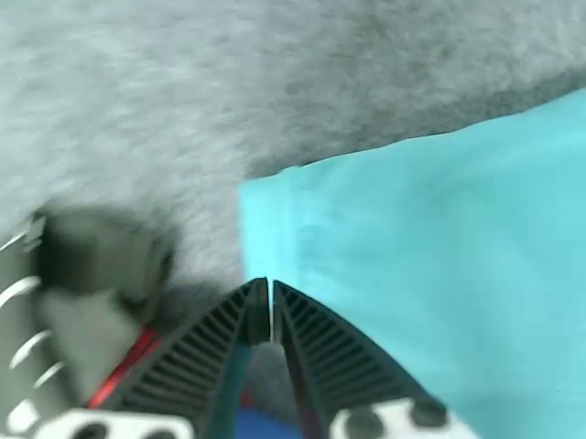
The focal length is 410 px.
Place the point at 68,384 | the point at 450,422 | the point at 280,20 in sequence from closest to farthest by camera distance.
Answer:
the point at 450,422, the point at 68,384, the point at 280,20

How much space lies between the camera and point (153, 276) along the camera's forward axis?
0.594 feet

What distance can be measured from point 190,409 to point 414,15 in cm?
17.6

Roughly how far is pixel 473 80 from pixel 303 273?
0.376 feet

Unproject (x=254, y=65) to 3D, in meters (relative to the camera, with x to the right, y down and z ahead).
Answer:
(-0.017, -0.070, 0.188)

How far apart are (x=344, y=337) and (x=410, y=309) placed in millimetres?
95

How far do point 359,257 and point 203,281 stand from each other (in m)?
0.080

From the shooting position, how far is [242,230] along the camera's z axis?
202 mm

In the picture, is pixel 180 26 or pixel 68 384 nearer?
pixel 68 384

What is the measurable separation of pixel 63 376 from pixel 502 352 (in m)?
0.188

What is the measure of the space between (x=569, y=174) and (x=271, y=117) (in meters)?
0.130

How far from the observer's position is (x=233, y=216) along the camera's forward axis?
7.95 inches

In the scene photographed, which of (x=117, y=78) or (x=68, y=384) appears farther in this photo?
(x=117, y=78)

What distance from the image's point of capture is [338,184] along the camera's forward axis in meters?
0.183

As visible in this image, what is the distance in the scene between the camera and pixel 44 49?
0.192 meters

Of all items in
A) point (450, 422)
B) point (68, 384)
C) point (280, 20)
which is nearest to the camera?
point (450, 422)

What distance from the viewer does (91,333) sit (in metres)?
0.158

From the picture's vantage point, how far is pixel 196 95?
7.57 inches

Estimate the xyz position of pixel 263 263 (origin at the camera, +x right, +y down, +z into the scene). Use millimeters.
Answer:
(-13, 20, 187)

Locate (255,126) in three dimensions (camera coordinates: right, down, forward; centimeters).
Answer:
(-1.6, -4.4, 19.3)

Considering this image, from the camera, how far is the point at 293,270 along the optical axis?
7.33 inches

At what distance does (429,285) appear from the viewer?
7.29 inches

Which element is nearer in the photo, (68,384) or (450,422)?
(450,422)
